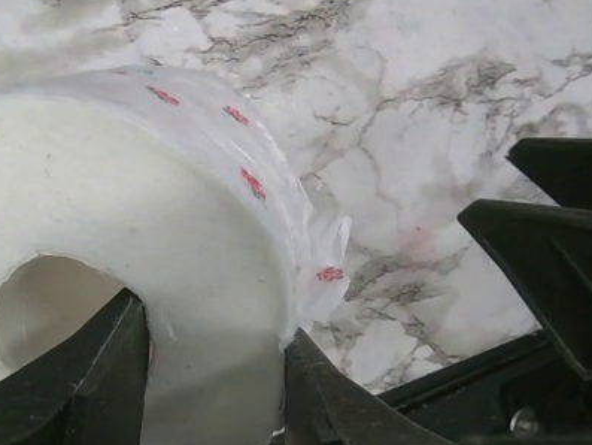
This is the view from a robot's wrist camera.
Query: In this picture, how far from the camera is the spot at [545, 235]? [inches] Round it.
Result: 9 in
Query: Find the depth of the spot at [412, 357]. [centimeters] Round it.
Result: 43 cm
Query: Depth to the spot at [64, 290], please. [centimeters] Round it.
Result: 14 cm
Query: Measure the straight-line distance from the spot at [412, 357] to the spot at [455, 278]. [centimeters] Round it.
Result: 7 cm
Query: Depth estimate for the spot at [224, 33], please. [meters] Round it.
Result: 0.37 m
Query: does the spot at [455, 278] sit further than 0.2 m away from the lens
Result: yes
